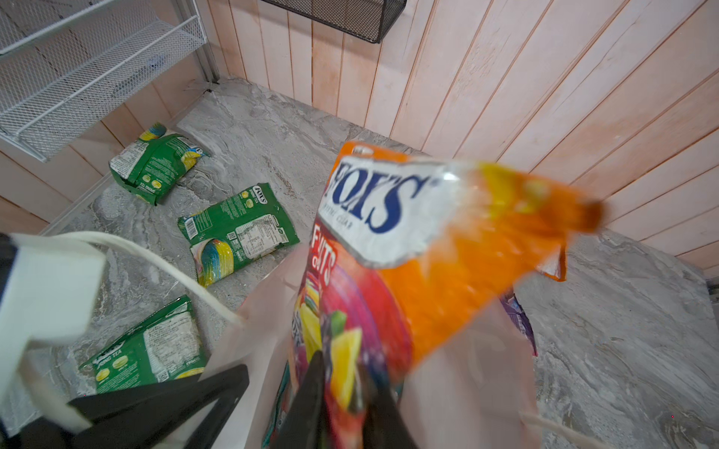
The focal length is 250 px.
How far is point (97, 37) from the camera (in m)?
0.424
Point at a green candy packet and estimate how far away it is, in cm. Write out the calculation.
Position in the image: (153, 162)
Edge pixels: (135, 140), (175, 181)
Span in pixels = √((175 - 135)² + (181 - 140)²) = 57 px
Actual span ≈ 10.8 cm
Distance from the camera = focal length × actual span / span in pixels = 250 × 10.8 / 57 = 47.4 cm
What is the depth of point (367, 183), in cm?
8.3
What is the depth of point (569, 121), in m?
0.414
